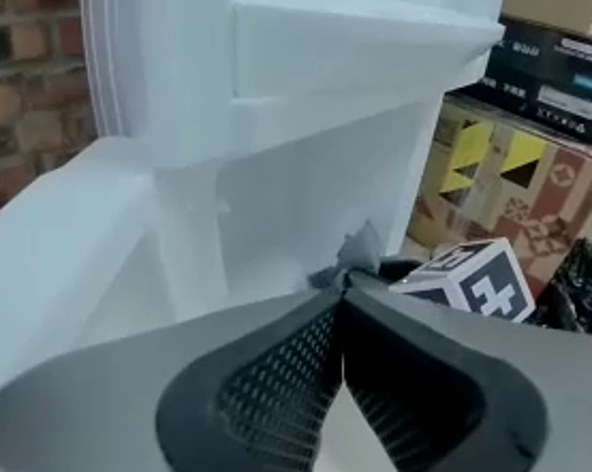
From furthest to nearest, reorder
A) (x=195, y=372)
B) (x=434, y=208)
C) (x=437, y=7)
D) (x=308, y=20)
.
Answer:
1. (x=434, y=208)
2. (x=437, y=7)
3. (x=308, y=20)
4. (x=195, y=372)

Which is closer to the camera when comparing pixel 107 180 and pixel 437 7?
pixel 107 180

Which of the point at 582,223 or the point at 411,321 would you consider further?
the point at 582,223

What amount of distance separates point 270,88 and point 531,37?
484mm

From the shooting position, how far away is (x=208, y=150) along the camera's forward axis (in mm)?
122

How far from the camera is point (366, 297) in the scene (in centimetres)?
10.5

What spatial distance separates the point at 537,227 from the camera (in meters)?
0.469

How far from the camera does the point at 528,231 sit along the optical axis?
19.11 inches

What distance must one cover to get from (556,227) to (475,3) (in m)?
0.425

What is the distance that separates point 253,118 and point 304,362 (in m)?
0.090

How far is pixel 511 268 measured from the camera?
0.233 meters

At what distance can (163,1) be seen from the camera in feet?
0.249

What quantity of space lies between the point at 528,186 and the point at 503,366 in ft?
1.673

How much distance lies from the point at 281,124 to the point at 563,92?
1.611 ft

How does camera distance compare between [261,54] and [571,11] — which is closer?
[261,54]

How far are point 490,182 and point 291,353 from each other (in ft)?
1.735

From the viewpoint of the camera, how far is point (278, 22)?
0.097 metres

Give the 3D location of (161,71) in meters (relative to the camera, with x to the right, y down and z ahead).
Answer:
(-0.045, -0.049, 0.092)

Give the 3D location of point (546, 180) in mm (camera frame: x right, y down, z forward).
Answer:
(387, -61, 414)

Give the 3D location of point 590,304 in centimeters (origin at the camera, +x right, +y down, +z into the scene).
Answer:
(53.4, 17.6, 48.9)

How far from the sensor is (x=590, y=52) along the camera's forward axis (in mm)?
285

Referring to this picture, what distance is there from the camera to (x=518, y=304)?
0.765 ft

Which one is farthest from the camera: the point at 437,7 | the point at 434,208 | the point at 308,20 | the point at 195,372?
the point at 434,208
